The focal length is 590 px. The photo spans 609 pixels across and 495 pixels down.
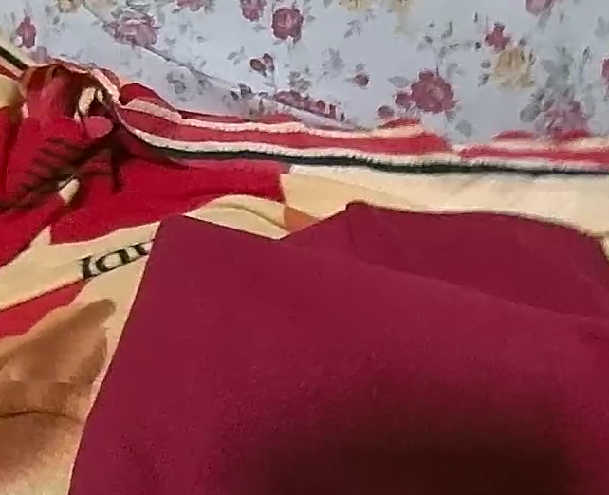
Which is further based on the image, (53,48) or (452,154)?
(53,48)

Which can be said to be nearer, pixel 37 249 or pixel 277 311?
pixel 277 311

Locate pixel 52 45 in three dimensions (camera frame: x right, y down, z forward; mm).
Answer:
(-174, -147, 364)

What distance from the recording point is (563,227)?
0.247 meters

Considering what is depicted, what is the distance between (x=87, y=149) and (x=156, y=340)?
0.193 m

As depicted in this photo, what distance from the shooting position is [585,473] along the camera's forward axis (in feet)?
0.387

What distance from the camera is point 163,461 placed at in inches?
5.00

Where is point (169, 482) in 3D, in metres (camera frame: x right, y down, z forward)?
(-0.032, 0.052, 0.122)

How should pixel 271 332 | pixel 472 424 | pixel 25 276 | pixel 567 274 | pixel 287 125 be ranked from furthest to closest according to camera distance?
pixel 287 125, pixel 25 276, pixel 567 274, pixel 271 332, pixel 472 424

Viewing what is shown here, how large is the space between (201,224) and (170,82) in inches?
7.17

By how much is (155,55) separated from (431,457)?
309 mm

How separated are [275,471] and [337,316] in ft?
0.162

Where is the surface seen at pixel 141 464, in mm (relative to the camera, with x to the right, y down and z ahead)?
(-39, 49, 127)

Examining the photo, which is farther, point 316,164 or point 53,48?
point 53,48

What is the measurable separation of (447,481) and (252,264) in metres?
0.092

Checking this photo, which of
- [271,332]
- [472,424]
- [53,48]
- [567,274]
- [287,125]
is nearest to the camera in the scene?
[472,424]

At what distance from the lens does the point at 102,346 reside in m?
0.184

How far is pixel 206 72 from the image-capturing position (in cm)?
34.3

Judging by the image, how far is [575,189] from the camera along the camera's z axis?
0.287m

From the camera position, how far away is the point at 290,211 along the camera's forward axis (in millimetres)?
268

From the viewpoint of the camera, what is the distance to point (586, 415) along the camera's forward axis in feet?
0.423

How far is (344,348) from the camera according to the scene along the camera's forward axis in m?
0.146

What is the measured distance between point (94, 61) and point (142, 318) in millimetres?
259
